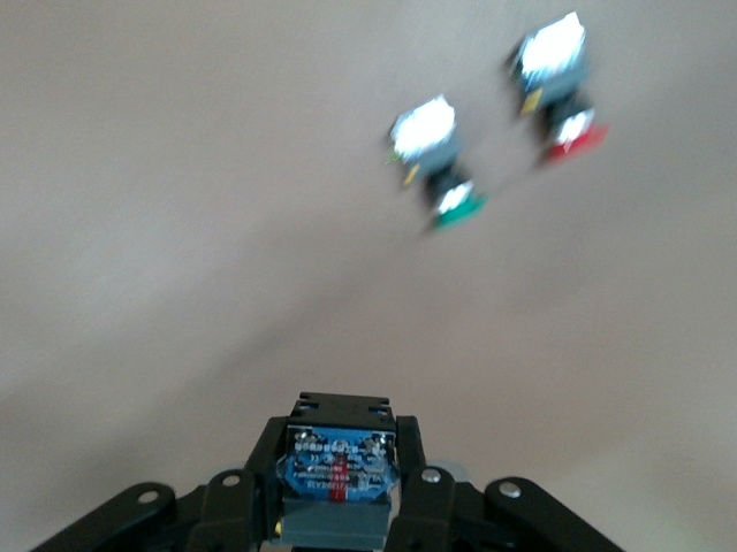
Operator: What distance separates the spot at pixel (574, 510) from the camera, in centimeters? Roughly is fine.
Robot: approximately 40 centimeters
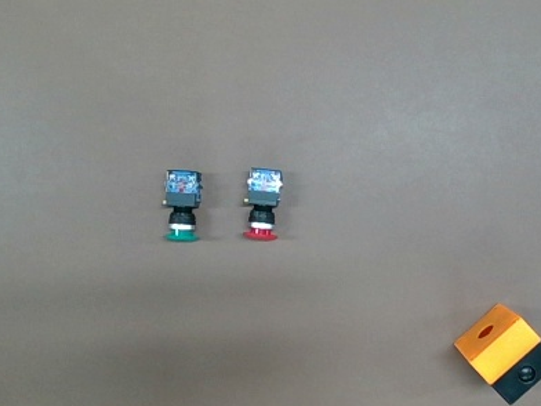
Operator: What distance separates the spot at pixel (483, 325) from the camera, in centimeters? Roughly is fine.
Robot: approximately 58 centimeters
